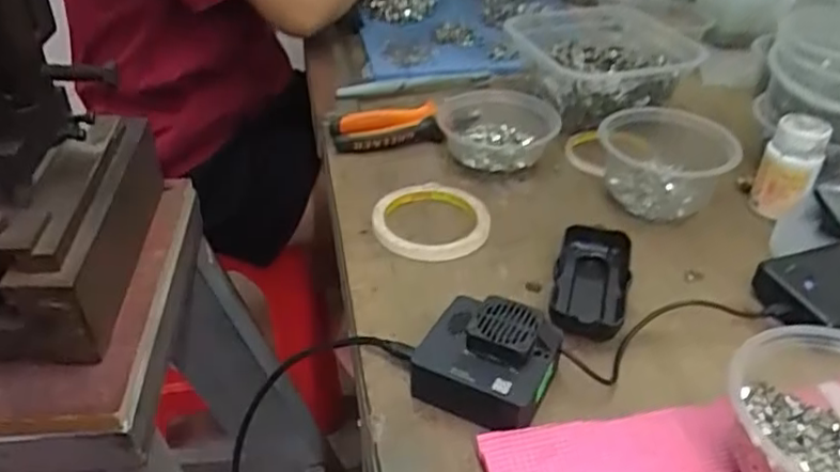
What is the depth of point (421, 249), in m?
0.574
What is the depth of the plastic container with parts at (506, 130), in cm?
66.5
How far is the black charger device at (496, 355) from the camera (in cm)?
43.6
